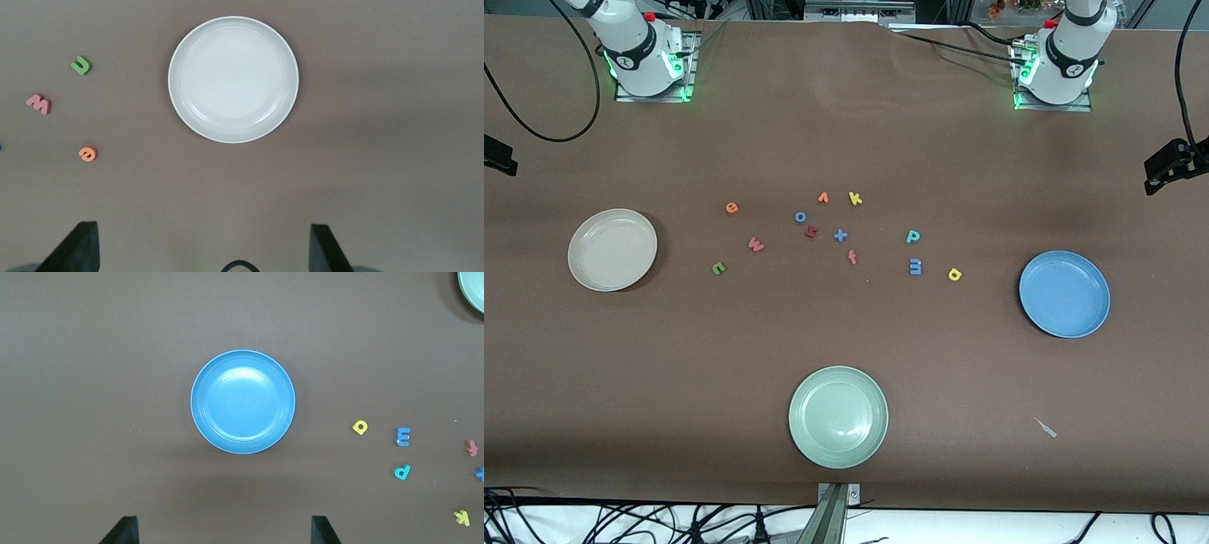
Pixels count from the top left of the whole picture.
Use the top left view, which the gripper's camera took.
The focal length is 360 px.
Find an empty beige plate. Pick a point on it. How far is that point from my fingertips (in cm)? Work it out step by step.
Where the fingertips would meet: at (207, 232), depth ≈ 16.4 cm
Empty beige plate: at (234, 78), depth ≈ 56.3 cm
Forward = object depth - fingertip depth = 56.3 - 16.4 = 39.9 cm
Right of the fingertips ≈ 1.5 cm
Down from the fingertips ≈ -9.6 cm
Distance = √(forward² + right² + down²) = √(39.9² + 1.5² + (-9.6)²) = 41.1 cm
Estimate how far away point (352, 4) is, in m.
0.537
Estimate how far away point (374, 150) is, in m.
0.605
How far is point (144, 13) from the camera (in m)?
0.540
